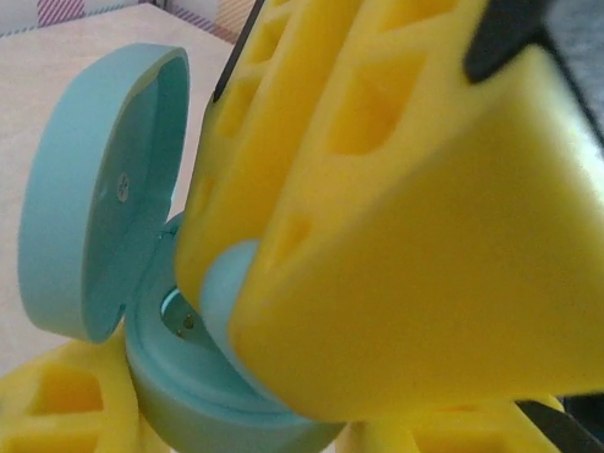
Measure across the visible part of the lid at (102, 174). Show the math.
Physical size ~ 4.6 cm
Opposite edges: (66, 334), (133, 45)
Size in pixels = sqrt((133 - 66)**2 + (334 - 45)**2) = 297 px
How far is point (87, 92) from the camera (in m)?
0.07
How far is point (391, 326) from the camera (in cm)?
4.1
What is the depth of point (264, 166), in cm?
6.4
